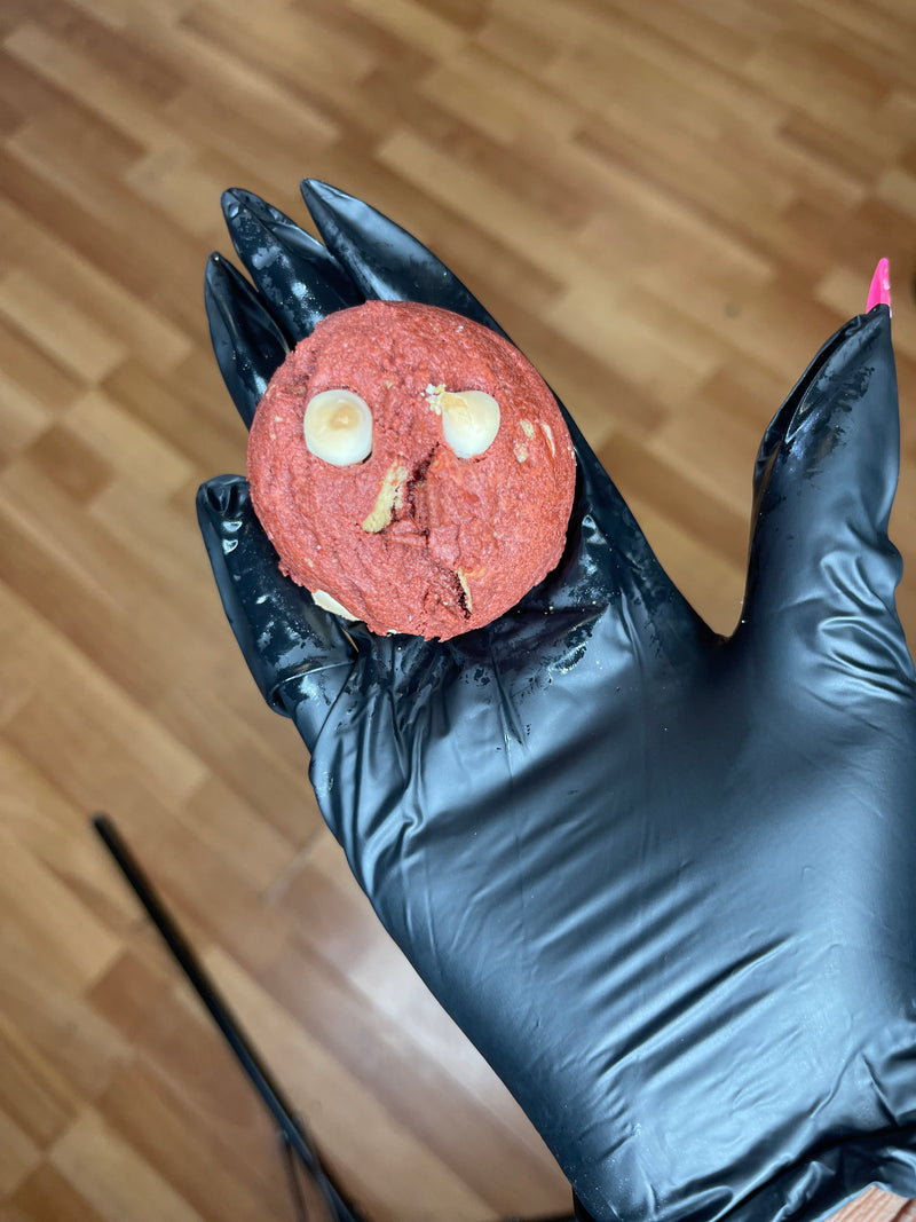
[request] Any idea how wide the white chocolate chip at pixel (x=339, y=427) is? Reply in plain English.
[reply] Looks like 15 millimeters.
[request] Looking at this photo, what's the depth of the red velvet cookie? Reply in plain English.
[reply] It's about 240 millimeters away.
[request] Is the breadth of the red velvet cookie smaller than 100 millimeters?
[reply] yes
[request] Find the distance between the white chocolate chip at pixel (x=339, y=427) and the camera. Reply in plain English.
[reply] Its depth is about 231 millimeters.
